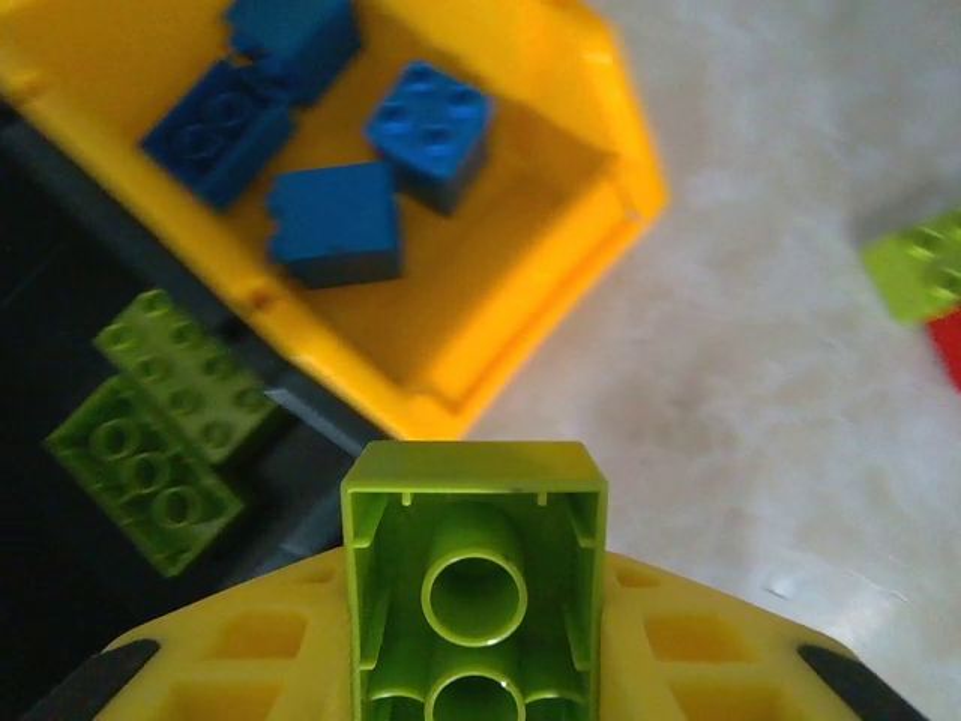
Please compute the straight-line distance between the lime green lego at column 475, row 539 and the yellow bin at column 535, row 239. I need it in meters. 0.13 m
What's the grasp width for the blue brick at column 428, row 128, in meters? 0.04 m
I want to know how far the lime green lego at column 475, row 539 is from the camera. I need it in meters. 0.08 m
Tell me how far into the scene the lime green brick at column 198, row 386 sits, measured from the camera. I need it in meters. 0.20 m
